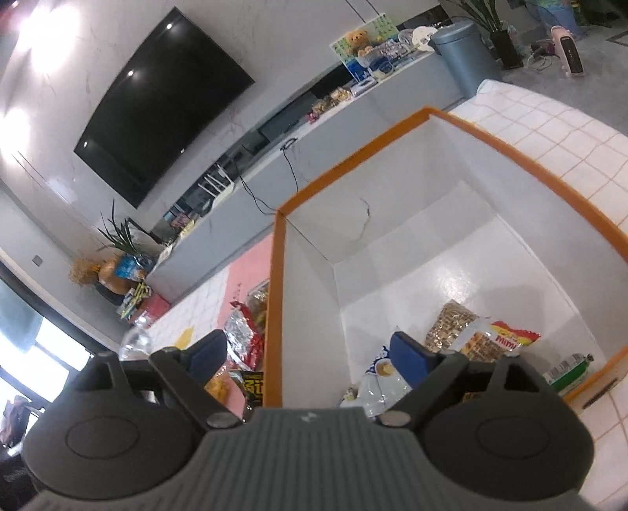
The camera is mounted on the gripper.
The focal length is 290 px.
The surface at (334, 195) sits 318 millimeters from the camera.
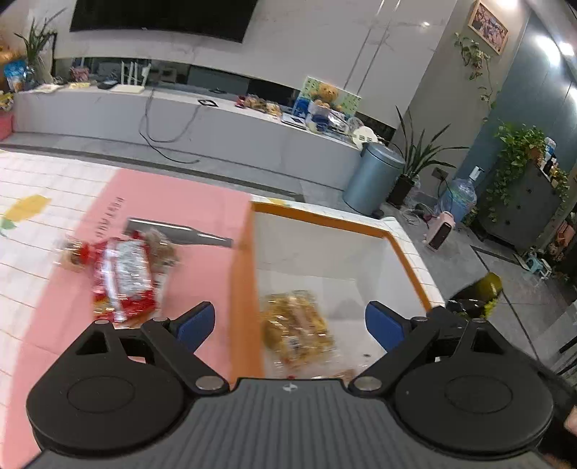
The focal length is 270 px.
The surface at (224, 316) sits 307 millimeters from the camera.
